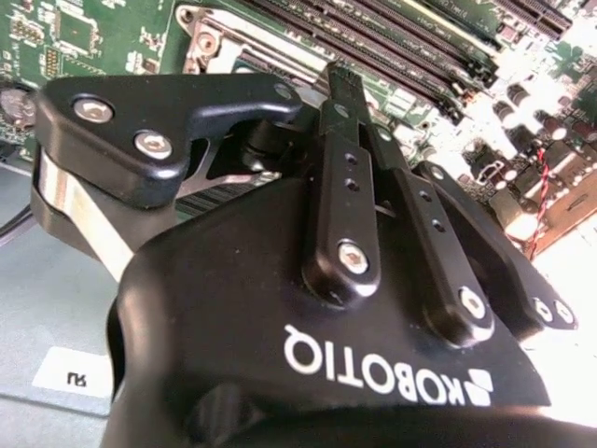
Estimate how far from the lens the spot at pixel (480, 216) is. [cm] About 10.7cm
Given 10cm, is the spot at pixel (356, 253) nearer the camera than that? Yes
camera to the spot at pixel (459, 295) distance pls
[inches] About 2.7in
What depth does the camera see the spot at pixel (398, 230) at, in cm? About 8.8cm
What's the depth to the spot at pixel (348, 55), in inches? About 6.6in
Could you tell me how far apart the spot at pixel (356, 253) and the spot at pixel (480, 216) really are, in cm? About 5.9cm
